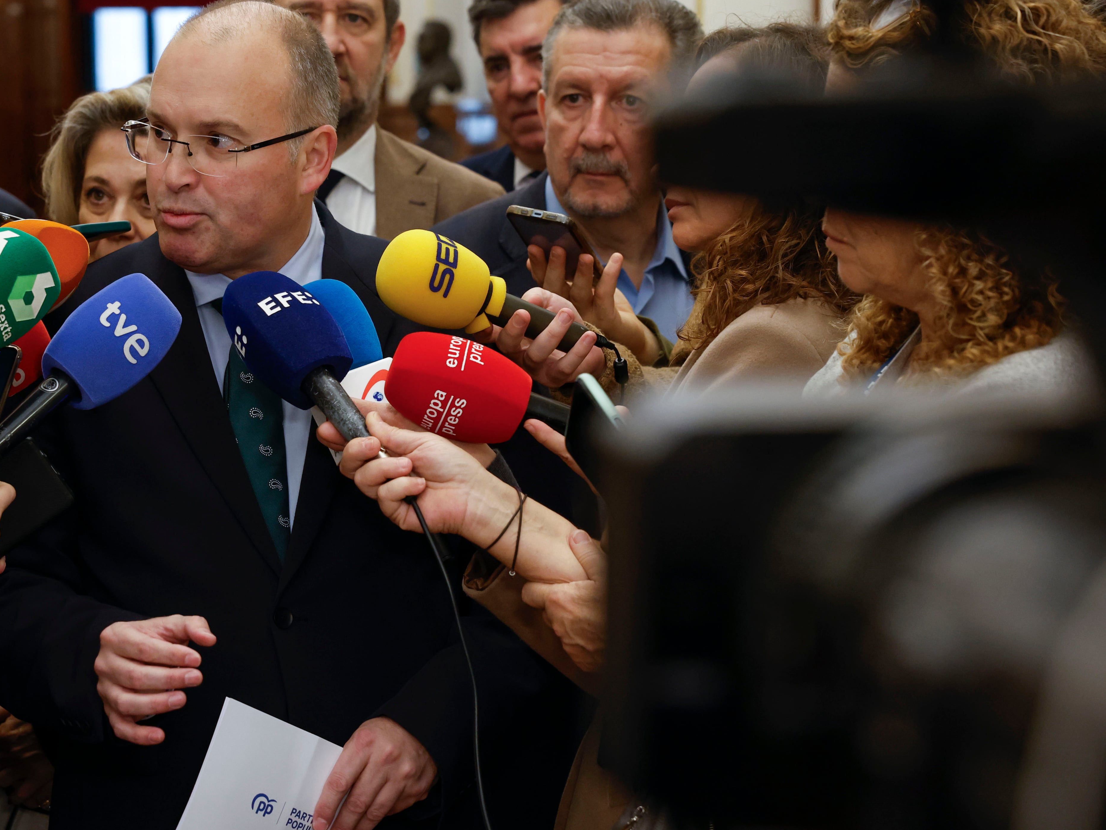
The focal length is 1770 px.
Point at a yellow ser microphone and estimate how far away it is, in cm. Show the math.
Pixel: (459, 291)
Endpoints: (382, 258), (626, 366)
Span in the image = sqrt((626 - 382)**2 + (366 - 258)**2) = 267 px
Physical span ~ 21.5 cm
Distance from the camera = focal length * physical span / span in the image = 1770 * 21.5 / 267 = 142.5 cm
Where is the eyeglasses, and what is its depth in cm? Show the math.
Pixel: (194, 146)
Endpoints: (128, 145), (318, 127)
Span in the image = sqrt((318 - 128)**2 + (145 - 127)**2) = 191 px
Physical span ~ 16.4 cm
Distance from the camera = focal length * physical span / span in the image = 1770 * 16.4 / 191 = 152.0 cm
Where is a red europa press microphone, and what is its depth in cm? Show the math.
Pixel: (464, 389)
Endpoints: (391, 367), (567, 422)
Span in the image = sqrt((567 - 391)**2 + (422 - 367)**2) = 184 px
Physical span ~ 13.9 cm
Distance from the camera = focal length * physical span / span in the image = 1770 * 13.9 / 184 = 133.7 cm
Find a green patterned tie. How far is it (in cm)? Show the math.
Pixel: (260, 443)
Endpoints: (234, 346), (282, 559)
Span in the image = sqrt((282 - 234)**2 + (559 - 346)**2) = 218 px
Physical span ~ 18.2 cm
Distance from the camera = focal length * physical span / span in the image = 1770 * 18.2 / 218 = 147.8 cm
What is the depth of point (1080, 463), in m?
0.764
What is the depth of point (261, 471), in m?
1.466
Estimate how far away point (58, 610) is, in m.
1.421
